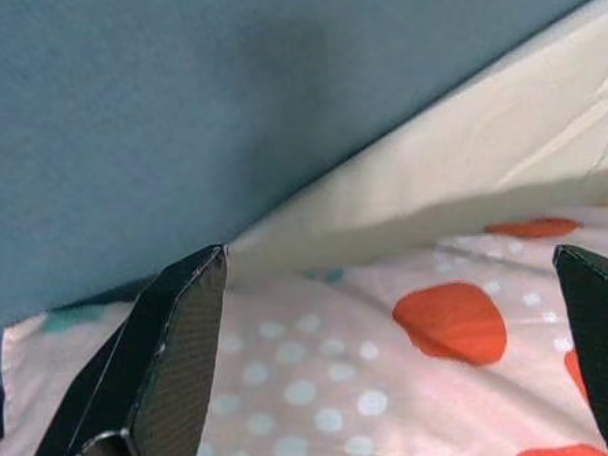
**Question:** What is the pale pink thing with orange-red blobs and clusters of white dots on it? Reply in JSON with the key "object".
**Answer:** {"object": "patterned cloth"}

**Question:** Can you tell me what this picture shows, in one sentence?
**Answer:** It is a close-up view from a gripper, with its dark fingers at the lower left and right edges, over a pale pink cloth with spots, beside cream fabric and a plain blue area.

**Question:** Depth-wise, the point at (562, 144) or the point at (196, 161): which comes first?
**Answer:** the point at (196, 161)

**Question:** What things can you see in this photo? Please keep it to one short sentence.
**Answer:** A pale pink patterned cloth, a cream-coloured cloth, a plain blue surface and two dark gripper fingers.

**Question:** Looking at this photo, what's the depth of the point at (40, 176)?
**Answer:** 10.7 inches

